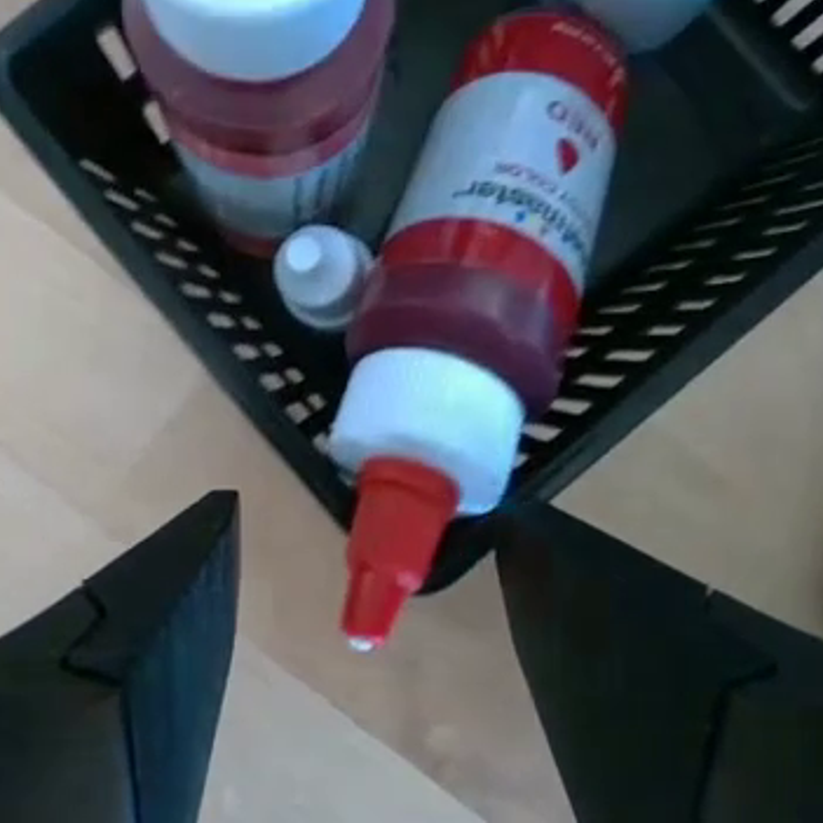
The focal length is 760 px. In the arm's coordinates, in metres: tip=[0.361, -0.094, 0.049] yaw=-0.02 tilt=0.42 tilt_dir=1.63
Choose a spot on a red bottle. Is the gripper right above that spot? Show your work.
Red bottle: at (484, 284)
Spot straight below the gripper: (379, 525)
Gap right in the picture ≈ 0.016 m
Gap up in the picture ≈ 0.035 m
Picture right, in the arm's axes = (cos(yaw), sin(yaw)) = (cos(-0.02), sin(-0.02)) = (1.000, -0.020)
Picture up, in the arm's axes = (-sin(yaw), cos(yaw)) = (0.020, 1.000)
Move = gap right × picture right + gap up × picture up = 0.016 × (1.000, -0.020) + 0.035 × (0.020, 1.000) = (0.017, 0.035) m
Goal = tip + move = (0.361, -0.094) + (0.017, 0.035) = (0.378, -0.059) m
Length of the move = √(0.017² + 0.035²) = 0.039 m
Lined up (within 0.02 m)? 0.039 ≥ 0.02, so no
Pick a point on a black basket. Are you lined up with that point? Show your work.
Black basket: at (685, 331)
Spot straight below the gripper: (379, 525)
Gap right in the picture ≈ 0.050 m
Gap up in the picture ≈ 0.030 m
Picture right, in the arm's axes = (cos(yaw), sin(yaw)) = (cos(-0.02), sin(-0.02)) = (1.000, -0.020)
Picture up, in the arm's axes = (-sin(yaw), cos(yaw)) = (0.020, 1.000)
Move = gap right × picture right + gap up × picture up = 0.050 × (1.000, -0.020) + 0.030 × (0.020, 1.000) = (0.051, 0.029) m
Goal = tip + move = (0.361, -0.094) + (0.051, 0.029) = (0.412, -0.065) m
Length of the move = √(0.051² + 0.029²) = 0.059 m
Lined up (within 0.02 m)? 0.059 ≥ 0.02, so no
